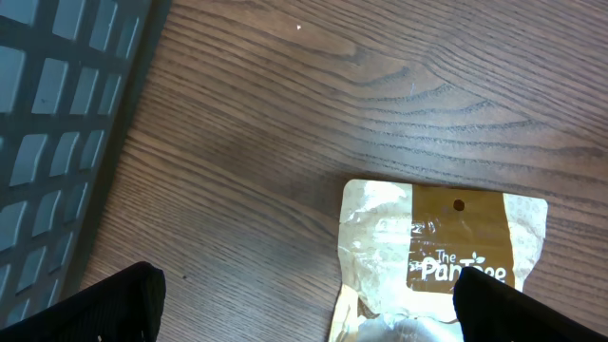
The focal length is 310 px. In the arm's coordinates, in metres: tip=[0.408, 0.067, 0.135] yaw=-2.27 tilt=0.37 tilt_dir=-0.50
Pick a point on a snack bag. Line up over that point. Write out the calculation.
Snack bag: pixel (421, 232)
Spot straight below the gripper: (318, 198)
Error right in the picture ~ 0.065 m
Error up in the picture ~ -0.012 m
Picture right, in the arm's axes = (cos(yaw), sin(yaw)) = (cos(-2.27), sin(-2.27)) = (-0.644, -0.765)
Picture up, in the arm's axes = (-sin(yaw), cos(yaw)) = (0.765, -0.644)
Move = error right * picture right + error up * picture up = 0.065 * (-0.644, -0.765) + (-0.012) * (0.765, -0.644) = (-0.051, -0.042) m
Target = tip + move = (0.408, 0.067) + (-0.051, -0.042) = (0.357, 0.025) m
Distance to move = sqrt((-0.051)**2 + (-0.042)**2) = 0.066 m
Lined up already (within 0.02 m)? 0.066 >= 0.02, so no
